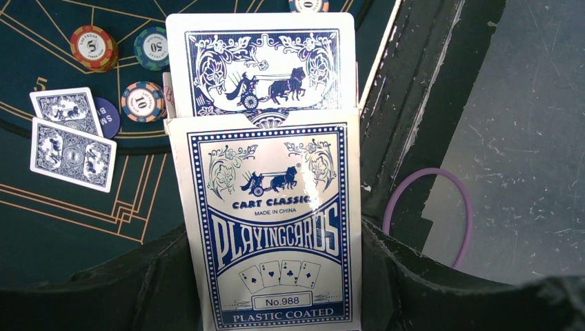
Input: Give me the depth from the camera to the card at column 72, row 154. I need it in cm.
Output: 32.3
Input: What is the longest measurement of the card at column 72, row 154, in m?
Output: 0.089
